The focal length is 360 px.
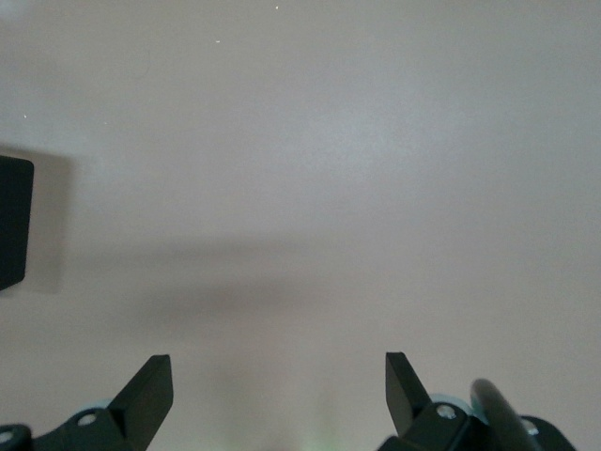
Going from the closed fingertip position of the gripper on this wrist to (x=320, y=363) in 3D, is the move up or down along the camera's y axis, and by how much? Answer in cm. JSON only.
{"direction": "down", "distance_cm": 19.6}

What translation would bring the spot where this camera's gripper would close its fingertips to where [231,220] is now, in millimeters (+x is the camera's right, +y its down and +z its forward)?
(-116, -72, 484)

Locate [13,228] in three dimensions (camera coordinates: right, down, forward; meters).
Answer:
(-0.491, 0.003, 0.610)

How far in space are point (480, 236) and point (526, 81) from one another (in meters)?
0.27

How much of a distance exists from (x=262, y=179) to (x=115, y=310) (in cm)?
37.0

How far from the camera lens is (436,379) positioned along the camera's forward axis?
680 millimetres

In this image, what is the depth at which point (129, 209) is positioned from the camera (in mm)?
649

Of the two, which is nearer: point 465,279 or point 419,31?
point 419,31

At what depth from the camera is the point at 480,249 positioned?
0.65 metres

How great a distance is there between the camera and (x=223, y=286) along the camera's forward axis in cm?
66.4

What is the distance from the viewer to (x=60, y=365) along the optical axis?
69.0 centimetres

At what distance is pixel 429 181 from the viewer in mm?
632

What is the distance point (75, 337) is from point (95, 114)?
41.6 cm

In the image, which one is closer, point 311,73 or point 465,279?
point 311,73

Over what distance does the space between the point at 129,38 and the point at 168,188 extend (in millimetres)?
258

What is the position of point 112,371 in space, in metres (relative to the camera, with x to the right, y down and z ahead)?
(-0.365, 0.277, 0.690)

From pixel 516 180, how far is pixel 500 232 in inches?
3.69

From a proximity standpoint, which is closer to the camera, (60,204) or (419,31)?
(419,31)

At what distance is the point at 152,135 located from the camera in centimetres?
63.0

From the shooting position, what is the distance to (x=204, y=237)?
2.142ft

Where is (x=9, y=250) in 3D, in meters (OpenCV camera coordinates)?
(-0.496, 0.040, 0.609)

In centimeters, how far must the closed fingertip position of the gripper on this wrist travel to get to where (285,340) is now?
53.4

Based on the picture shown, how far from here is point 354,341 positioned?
0.67 m

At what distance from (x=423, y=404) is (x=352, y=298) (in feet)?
1.80

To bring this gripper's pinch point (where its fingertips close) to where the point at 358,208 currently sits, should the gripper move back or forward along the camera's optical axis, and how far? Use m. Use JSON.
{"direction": "forward", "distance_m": 0.477}
